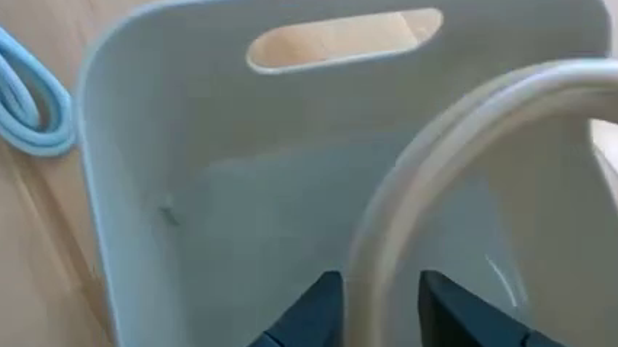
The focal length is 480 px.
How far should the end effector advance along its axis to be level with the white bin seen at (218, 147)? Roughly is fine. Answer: That'd be 0.05 meters.
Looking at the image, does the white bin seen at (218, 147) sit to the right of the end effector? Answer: No
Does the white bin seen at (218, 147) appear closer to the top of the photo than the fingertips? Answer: Yes.
